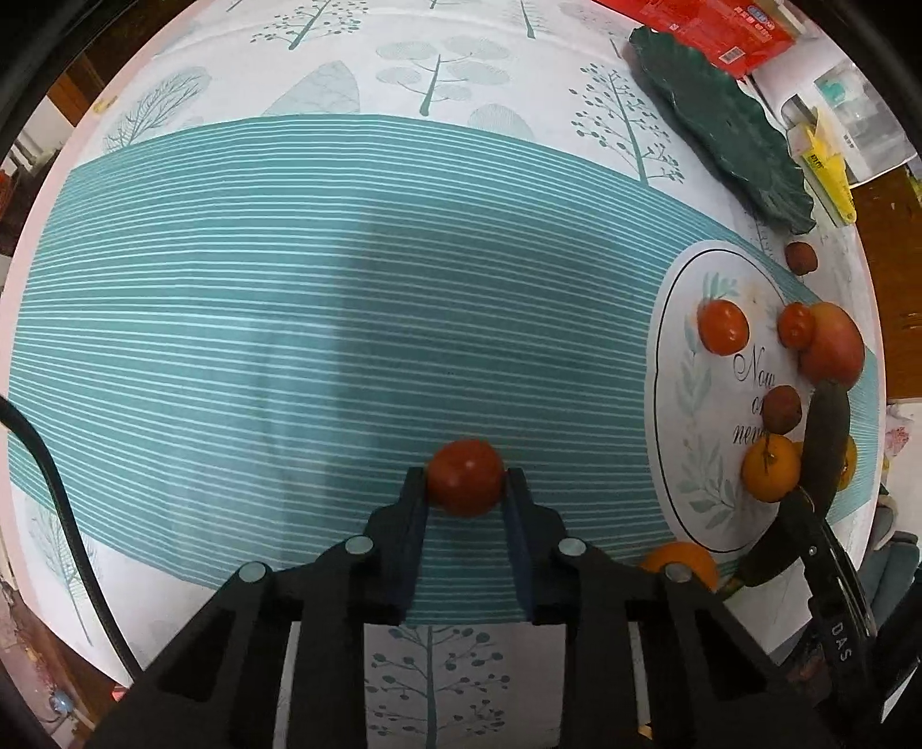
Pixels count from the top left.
**Excluding the object nearer the left edge of the view, which one remains, the cherry tomato located at x=721, y=323 or the small red tomato located at x=465, y=472?
A: the small red tomato B: the cherry tomato**
B

**Suppose the cherry tomato located at x=721, y=323 is to be moved into the small red tomato located at x=465, y=472's column of the photo. Is the needed shift toward the right?
A: yes B: no**
B

**A horizontal line sweeps down the photo from the top edge. Which of the cherry tomato located at x=721, y=323 or the small red tomato located at x=465, y=472 does it touch first?
A: the cherry tomato B: the small red tomato**
A

